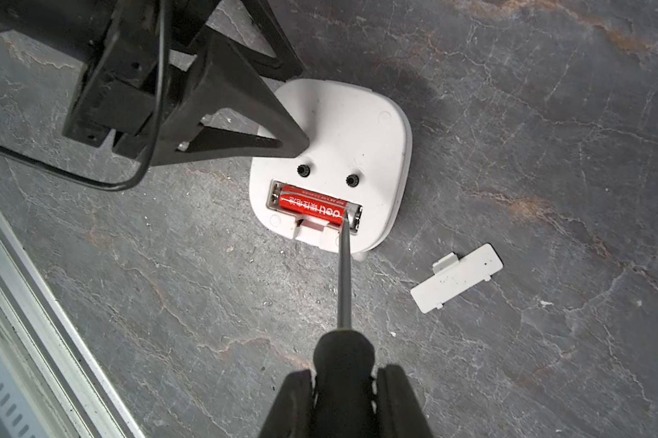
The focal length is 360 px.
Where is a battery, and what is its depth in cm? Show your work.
Location: (292, 199)
Opposite edges: (269, 193), (360, 220)
Span in pixels = sqrt((360 - 269)^2 + (220 - 193)^2) = 95 px
Physical span ≈ 5.8 cm
Distance from the camera = focal length * physical span / span in pixels = 360 * 5.8 / 95 = 22.0 cm
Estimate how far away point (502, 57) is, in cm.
21.2
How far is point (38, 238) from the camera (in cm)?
31.1
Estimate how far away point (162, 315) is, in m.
0.282
